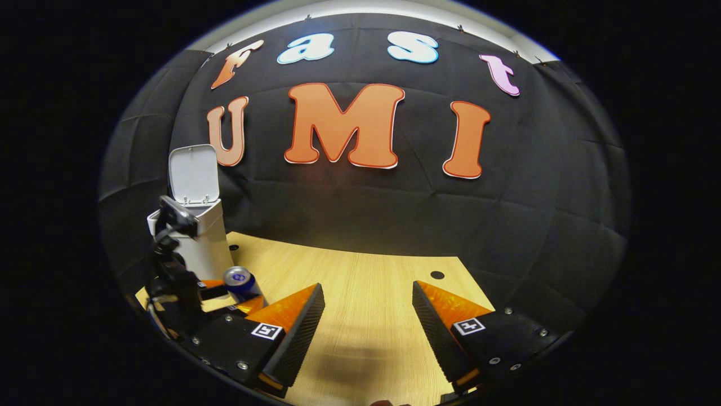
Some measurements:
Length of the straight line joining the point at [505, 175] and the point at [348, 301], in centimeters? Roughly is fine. 70
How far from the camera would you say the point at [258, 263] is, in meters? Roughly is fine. 0.55
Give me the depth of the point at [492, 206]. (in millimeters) 532
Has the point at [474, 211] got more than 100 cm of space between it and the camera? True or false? false
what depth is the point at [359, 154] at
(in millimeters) 504
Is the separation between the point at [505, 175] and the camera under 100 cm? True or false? true
